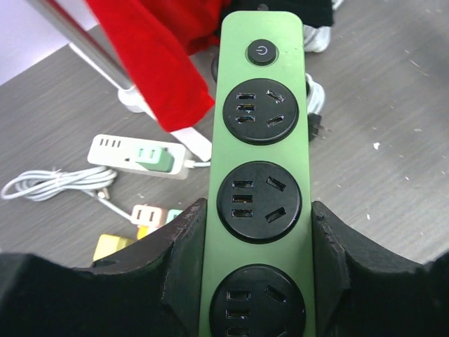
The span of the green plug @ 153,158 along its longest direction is 2.1 inches.
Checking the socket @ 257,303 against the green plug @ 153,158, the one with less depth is the socket.
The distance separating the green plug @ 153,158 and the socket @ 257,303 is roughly 13.1 inches.
